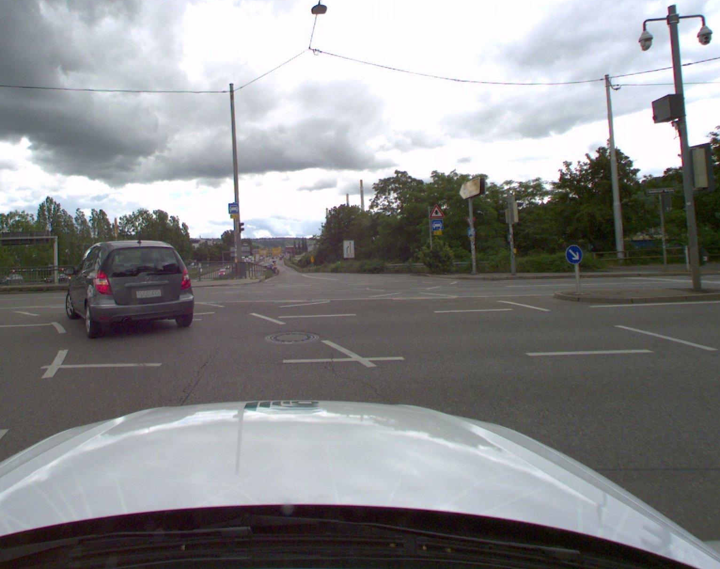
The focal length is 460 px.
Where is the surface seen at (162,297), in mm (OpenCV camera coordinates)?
(-3167, 231, 6873)

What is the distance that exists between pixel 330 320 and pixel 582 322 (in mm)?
4007

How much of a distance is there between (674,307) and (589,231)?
25102 mm

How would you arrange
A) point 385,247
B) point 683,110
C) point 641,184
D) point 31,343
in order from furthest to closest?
1. point 385,247
2. point 641,184
3. point 683,110
4. point 31,343

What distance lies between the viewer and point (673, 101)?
1088cm

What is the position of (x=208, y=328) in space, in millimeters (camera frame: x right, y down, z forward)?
(-2600, 754, 7543)

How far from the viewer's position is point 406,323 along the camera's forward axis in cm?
803

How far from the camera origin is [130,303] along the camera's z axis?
6.55 meters

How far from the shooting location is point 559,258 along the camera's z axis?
2951cm

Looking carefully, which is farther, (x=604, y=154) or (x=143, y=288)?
(x=604, y=154)

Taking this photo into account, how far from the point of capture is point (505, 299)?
36.5 ft

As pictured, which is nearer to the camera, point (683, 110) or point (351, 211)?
point (683, 110)

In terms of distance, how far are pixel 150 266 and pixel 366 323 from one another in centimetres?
375

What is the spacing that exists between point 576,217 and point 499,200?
5.02 metres

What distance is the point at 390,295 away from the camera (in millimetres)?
12880

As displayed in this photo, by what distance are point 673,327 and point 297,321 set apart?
18.5 ft

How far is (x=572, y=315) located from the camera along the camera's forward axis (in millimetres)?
8826

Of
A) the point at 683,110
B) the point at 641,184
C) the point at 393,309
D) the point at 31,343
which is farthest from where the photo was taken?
the point at 641,184

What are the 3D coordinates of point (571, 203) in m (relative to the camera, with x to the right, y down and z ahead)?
(14.12, -5.71, 34.33)

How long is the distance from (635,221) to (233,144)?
91.8 feet

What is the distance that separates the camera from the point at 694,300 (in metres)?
10.5

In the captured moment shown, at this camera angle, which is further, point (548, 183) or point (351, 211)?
point (351, 211)

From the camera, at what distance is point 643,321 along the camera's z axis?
830 centimetres
